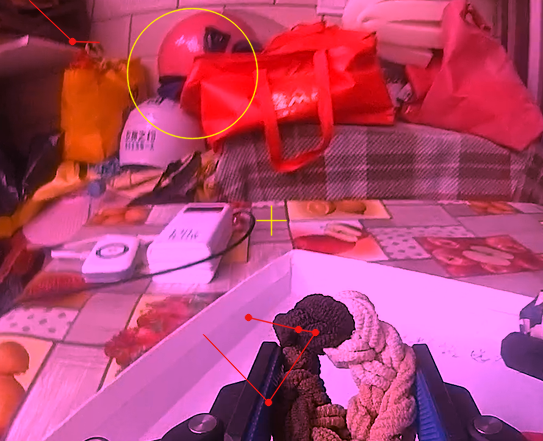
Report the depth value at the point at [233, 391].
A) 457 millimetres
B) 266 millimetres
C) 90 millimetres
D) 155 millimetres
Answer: C
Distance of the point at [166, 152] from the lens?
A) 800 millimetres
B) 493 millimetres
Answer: A
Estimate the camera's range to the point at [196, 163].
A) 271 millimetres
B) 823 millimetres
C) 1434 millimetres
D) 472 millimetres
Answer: B
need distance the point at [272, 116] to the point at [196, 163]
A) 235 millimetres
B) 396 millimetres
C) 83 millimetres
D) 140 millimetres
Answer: A
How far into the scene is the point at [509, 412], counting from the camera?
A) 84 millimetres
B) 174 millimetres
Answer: B
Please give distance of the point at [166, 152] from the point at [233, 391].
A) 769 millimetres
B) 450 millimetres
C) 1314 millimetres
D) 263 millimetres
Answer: A
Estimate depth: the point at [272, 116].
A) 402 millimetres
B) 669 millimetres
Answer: B
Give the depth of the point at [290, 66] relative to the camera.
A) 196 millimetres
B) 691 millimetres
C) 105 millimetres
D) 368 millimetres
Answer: B
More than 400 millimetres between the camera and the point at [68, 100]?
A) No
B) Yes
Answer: B
